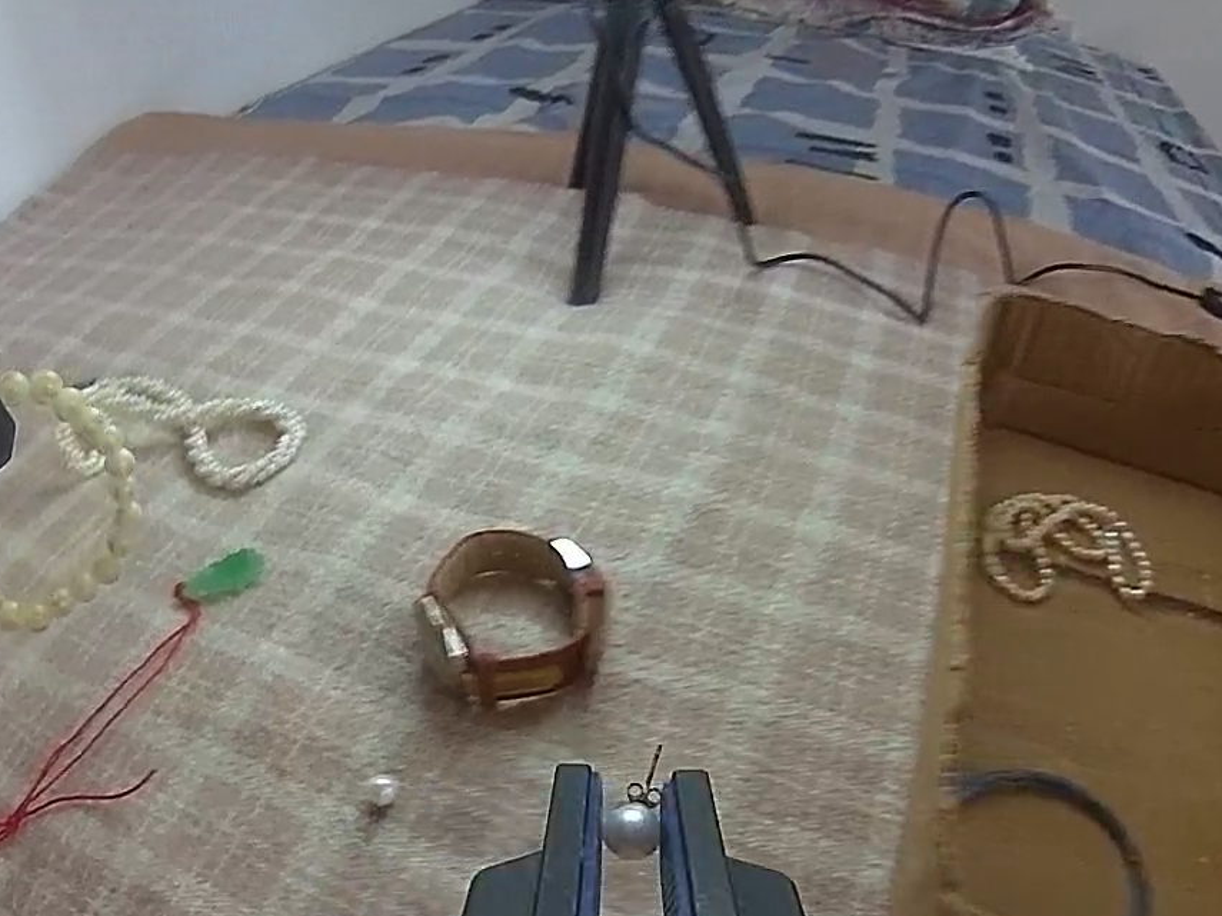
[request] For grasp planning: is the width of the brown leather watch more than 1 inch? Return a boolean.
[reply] true
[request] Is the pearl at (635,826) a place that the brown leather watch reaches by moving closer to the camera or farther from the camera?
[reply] closer
